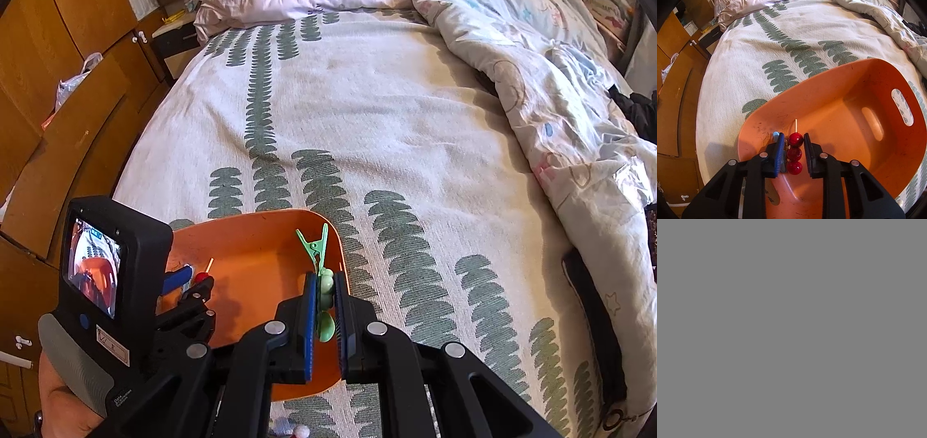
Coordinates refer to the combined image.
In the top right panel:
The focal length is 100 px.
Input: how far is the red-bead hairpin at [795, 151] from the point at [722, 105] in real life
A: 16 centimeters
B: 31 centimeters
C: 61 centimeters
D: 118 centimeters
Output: A
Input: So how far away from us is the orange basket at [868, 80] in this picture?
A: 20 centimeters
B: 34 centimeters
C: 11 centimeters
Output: C
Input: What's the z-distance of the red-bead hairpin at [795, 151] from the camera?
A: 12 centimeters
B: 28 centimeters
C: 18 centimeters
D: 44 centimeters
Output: A
